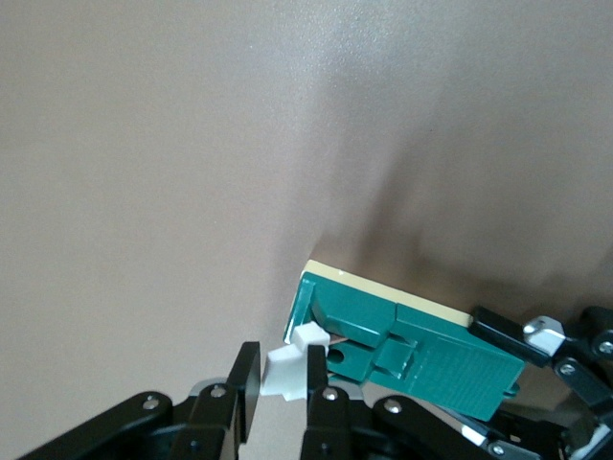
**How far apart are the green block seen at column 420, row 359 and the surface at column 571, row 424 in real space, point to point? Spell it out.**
four inches

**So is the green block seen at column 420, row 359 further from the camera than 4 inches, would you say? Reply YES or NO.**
YES

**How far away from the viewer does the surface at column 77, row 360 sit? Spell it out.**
eleven inches

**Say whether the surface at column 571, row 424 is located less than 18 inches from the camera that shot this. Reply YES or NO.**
YES

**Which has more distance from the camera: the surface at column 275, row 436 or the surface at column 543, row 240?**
the surface at column 275, row 436

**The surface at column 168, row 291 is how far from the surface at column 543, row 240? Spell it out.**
nine inches

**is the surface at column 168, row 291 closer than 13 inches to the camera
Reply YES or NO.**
YES

